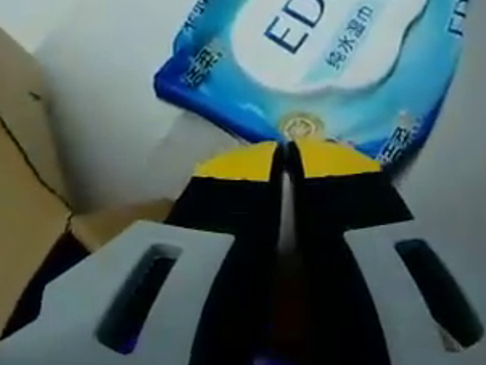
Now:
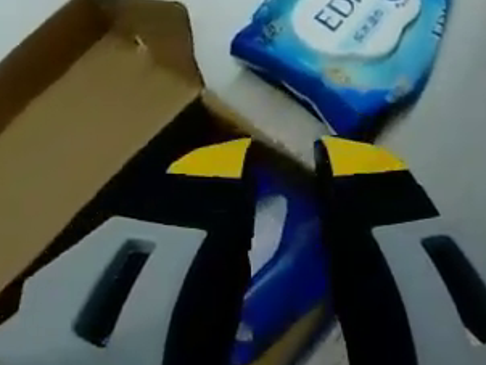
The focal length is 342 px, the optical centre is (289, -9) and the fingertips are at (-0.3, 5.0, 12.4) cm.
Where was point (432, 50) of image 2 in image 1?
[450, 61]
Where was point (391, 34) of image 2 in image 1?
[386, 45]
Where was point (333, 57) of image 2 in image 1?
[297, 96]
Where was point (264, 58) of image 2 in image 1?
[198, 107]
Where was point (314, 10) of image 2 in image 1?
[264, 21]
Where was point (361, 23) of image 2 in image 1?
[337, 34]
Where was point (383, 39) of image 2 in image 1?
[374, 55]
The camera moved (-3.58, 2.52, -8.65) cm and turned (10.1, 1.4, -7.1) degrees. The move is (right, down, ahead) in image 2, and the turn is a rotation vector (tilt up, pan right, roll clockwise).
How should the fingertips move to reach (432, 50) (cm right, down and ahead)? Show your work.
In image 1: (450, 61)
Lens distortion: large, but it has little effect on this depth
With the camera's turn undone = (450, 61) rotated by (-10.1, -1.4, 7.1) degrees = (435, 146)
Disparity in y = 146 − 50 = 96 px
Pixels from centre = 146 − (-9) = 155 px
Depth = (focal length × move down − pixels from centre × move ahead) ÷ disparity = (342 × 2.52 − 155 × (-8.65)) ÷ 96 = (861.84 − (-1340.75)) ÷ 96 = 2202.59 ÷ 96 = 22.9 cm
Right of the camera ≈ 10.3 cm
Down from the camera ≈ 4.3 cm
From the fingertips = (right, down, depth) − fingertips = (10.3, 4.3, 22.9) − (-0.3, 5.0, 12.4) = (10.6, -0.7, 10.5) cm
Between the fingers? no
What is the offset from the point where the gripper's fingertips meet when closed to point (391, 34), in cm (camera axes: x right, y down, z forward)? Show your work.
In image 1: (386, 45)
Lens distortion: small
With the camera's turn undone = (386, 45) rotated by (-10.1, -1.4, 7.1) degrees = (370, 120)
Disparity in y = 120 − 34 = 86 px
Pixels from centre = 120 − (-9) = 129 px
Depth = (focal length × move down − pixels from centre × move ahead) ÷ disparity = (342 × 2.52 − 129 × (-8.65)) ÷ 86 = (861.84 − (-1115.85)) ÷ 86 = 1977.69 ÷ 86 = 23.0 cm
Right of the camera ≈ 7.1 cm
Down from the camera ≈ 3.0 cm
From the fingertips = (right, down, depth) − fingertips = (7.1, 3.0, 23.0) − (-0.3, 5.0, 12.4) = (7.4, -2.0, 10.6) cm
Between the fingers? no
